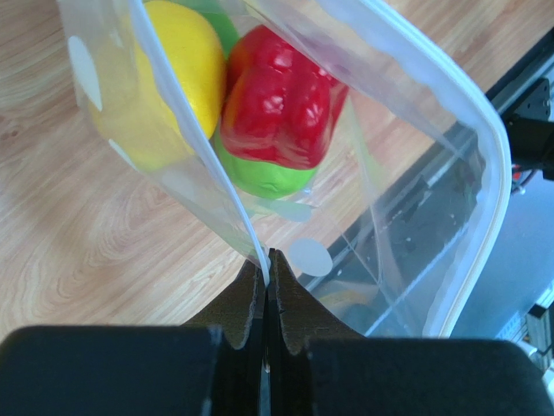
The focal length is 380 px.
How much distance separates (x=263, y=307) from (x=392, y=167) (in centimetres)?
37.0

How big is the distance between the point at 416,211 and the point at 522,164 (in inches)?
6.21

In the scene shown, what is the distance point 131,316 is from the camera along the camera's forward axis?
0.316 metres

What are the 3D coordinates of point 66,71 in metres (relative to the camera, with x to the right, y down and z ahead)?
(-0.135, -0.087, 0.236)

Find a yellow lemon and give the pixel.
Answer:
(197, 66)

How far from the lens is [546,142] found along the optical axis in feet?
1.521

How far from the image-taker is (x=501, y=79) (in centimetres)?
48.7

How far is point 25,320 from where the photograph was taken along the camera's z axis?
0.888ft

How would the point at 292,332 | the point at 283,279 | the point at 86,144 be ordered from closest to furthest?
the point at 292,332, the point at 283,279, the point at 86,144

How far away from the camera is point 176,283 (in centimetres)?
32.8

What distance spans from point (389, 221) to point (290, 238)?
0.472ft

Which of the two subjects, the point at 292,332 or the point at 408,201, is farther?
the point at 408,201

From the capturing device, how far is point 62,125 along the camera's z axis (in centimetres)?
24.5

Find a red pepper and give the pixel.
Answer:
(281, 96)

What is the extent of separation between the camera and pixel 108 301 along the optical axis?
0.987 feet

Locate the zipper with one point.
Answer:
(493, 152)

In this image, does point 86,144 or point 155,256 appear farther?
point 155,256

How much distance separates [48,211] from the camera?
25.6 centimetres

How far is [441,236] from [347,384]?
0.537 metres

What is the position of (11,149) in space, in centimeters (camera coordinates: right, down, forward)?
(-17.0, -3.7, 23.3)
